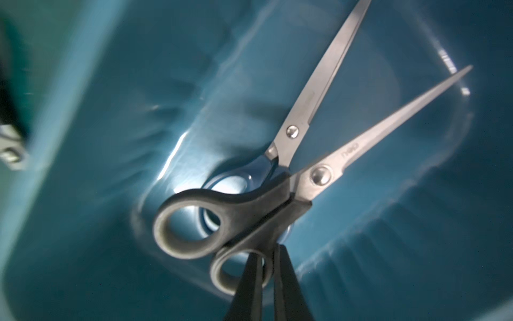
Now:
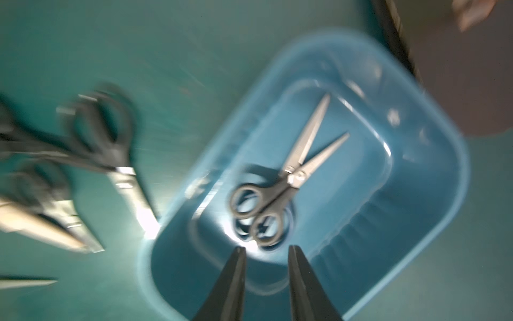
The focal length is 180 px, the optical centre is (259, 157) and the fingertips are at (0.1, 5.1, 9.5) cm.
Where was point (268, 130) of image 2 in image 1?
[254, 56]
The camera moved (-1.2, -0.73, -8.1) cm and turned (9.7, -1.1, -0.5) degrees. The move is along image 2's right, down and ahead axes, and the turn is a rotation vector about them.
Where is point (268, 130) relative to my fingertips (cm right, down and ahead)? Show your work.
In image 1: (254, 56)
Lens distortion: small
With the camera's turn undone = (254, 56) rotated by (-9.7, 1.1, 0.5) degrees = (258, 93)
Shift in y = 93 - 130 = -37 px
Pixels from centre = 93 - 157 = -64 px
Depth = (focal length * move down - pixels from centre * move ahead) / shift = (180 * (-0.73) - (-64) * (-8.1)) / (-37) = (-131.4 - 518.4) / (-37) = -649.8 / (-37) = 17.6 cm
Right of the camera = (x - centre x) * depth / focal length = (268 - 259) * 17.6 / 180 = 0.9 cm
Down from the camera = (y - centre y) * depth / focal length = (130 - 157) * 17.6 / 180 = -2.6 cm
From the fingertips = (right, down, depth) - fingertips = (0.9, -2.6, 17.6) - (0.1, 5.1, 9.5) = (0.8, -7.7, 8.1) cm
Would closing now pinch that exact spot? no
